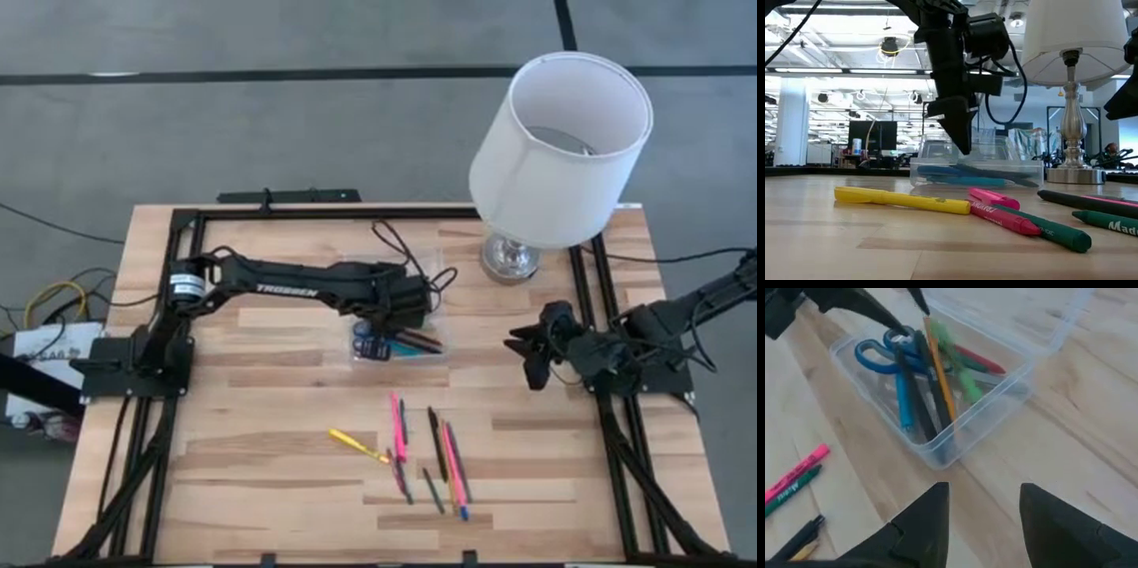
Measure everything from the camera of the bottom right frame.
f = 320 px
Operator: Give me the depth of the spot at column 894, row 313.
Robot: Close to 446 millimetres.
Operator: The spot at column 1135, row 499 or the spot at column 938, row 300: which one is nearer the camera?
Robot: The spot at column 1135, row 499 is closest.
Operator: For this image, determine the depth of the spot at column 778, row 334.
Robot: About 254 millimetres from the camera.
